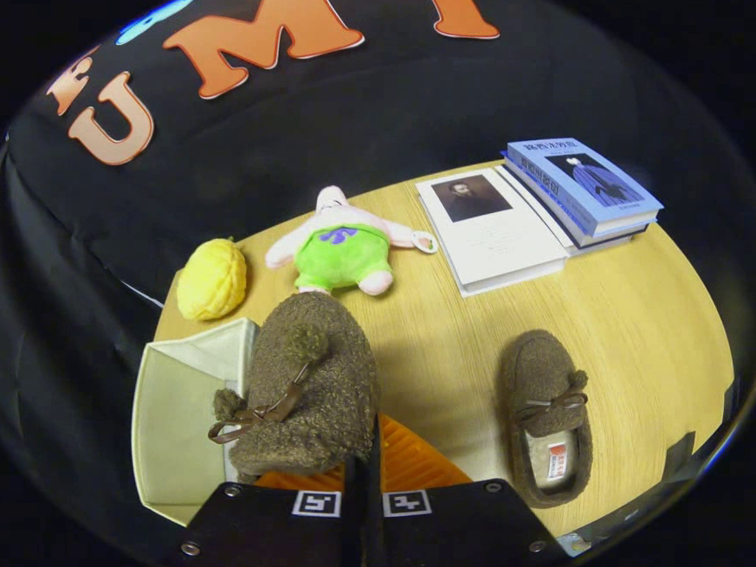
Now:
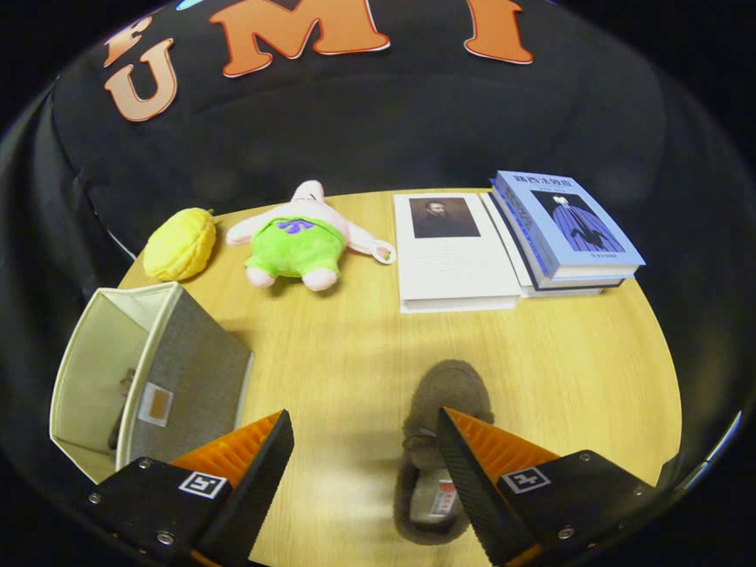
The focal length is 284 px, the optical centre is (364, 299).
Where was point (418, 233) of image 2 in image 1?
[454, 217]
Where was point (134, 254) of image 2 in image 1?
[159, 300]
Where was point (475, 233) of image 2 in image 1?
[507, 206]
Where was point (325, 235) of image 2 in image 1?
[371, 238]
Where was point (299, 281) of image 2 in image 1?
[353, 289]
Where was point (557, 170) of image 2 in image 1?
[552, 132]
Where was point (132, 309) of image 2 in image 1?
[191, 357]
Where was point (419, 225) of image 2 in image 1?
[451, 209]
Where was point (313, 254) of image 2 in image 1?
[365, 258]
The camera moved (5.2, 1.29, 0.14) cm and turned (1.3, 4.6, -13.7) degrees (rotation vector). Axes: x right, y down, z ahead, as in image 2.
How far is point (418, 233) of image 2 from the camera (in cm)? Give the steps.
Match in image 1: (454, 217)
Lens distortion: too large to triangulate
Depth by eye ≈ 43.6 cm
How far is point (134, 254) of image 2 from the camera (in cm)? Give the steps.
Match in image 1: (159, 300)
Lens distortion: too large to triangulate
Depth by eye ≈ 83.9 cm
